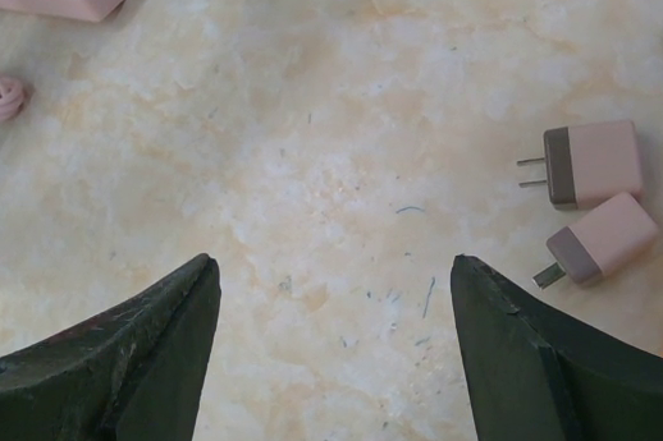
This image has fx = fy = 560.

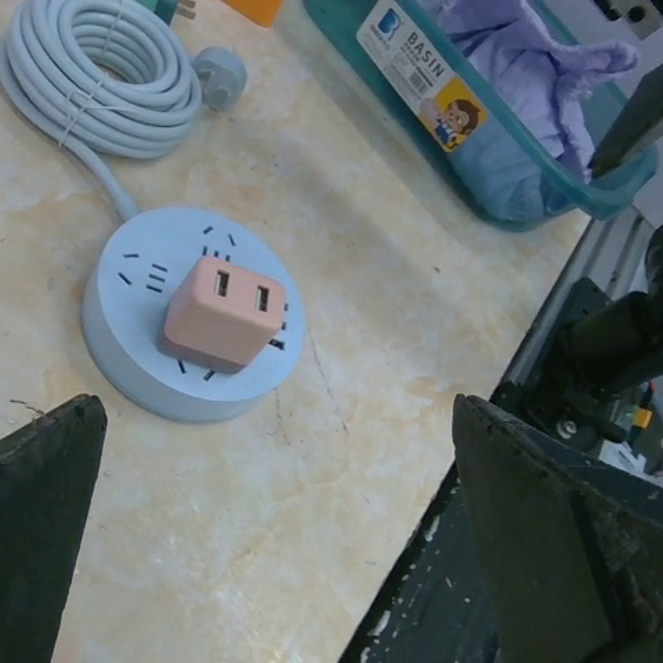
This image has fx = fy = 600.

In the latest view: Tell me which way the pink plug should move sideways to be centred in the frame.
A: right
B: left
A: right
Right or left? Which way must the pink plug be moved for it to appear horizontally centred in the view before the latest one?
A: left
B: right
A: left
